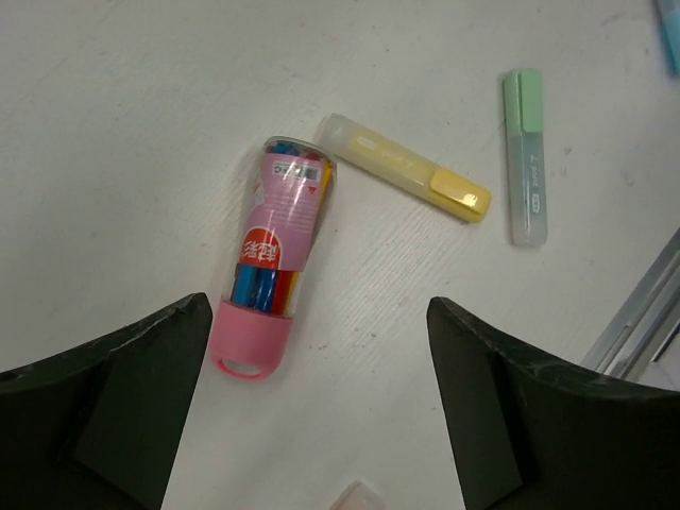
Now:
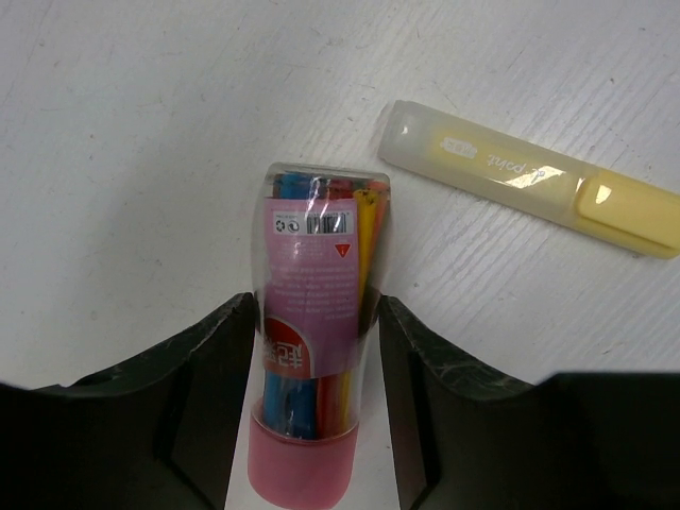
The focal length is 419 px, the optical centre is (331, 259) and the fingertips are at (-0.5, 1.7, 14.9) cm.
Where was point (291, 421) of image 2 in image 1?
[258, 297]
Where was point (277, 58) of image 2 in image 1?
[260, 79]
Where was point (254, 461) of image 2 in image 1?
[220, 329]
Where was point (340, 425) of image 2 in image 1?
[285, 309]
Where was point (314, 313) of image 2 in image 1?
[288, 225]
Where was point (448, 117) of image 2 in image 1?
[362, 126]
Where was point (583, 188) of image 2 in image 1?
[434, 174]
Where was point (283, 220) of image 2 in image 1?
[280, 166]
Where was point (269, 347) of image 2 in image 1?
[252, 248]
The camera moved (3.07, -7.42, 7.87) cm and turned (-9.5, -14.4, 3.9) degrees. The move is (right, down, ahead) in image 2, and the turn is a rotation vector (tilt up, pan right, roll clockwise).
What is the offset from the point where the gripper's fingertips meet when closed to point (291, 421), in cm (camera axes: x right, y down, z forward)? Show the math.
In image 1: (258, 297)
Lens distortion: small
Corrected for the turn = (258, 297) rotated by (9.5, 14.4, -3.9) degrees = (365, 228)
Parallax in y = 228 - 421 = -193 px
Pixels from centre = 228 - 259 = -31 px
Depth = (focal length * move down - pixels from centre * move ahead) / parallax = (419 * (-7.42) - (-31) * 7.87) / (-193) = (-3108.98 - (-243.97)) / (-193) = -2865.01 / (-193) = 14.8 cm
Right of the camera = (x - centre x) * depth / focal length = (291 - 331) * 14.8 / 419 = -1.4 cm
Down from the camera = (y - centre y) * depth / focal length = (421 - 259) * 14.8 / 419 = 5.7 cm
From the fingertips = (right, down, depth) - fingertips = (-1.4, 5.7, 14.8) - (-0.5, 1.7, 14.9) = (-0.9, 4.0, -0.1) cm
Between the fingers? no
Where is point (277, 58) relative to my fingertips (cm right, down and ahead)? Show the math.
In image 1: (260, 79)
Lens distortion: small
Corrected for the turn = (260, 79) rotated by (9.5, 14.4, -3.9) degrees = (349, -5)
Parallax in x = 349 - 277 = 72 px
Pixels from centre = 349 - 331 = 18 px
Depth = (focal length * move right - pixels from centre * move ahead) / parallax = (419 * 3.07 - 18 * 7.87) / 72 = (1286.33 - 141.66) / 72 = 1144.67 / 72 = 15.9 cm
Right of the camera = (x - centre x) * depth / focal length = (277 - 331) * 15.9 / 419 = -2.0 cm
Down from the camera = (y - centre y) * depth / focal length = (58 - 259) * 15.9 / 419 = -7.6 cm
From the fingertips = (right, down, depth) - fingertips = (-2.0, -7.6, 15.9) - (-0.5, 1.7, 14.9) = (-1.5, -9.3, 1.0) cm
Between the fingers? no
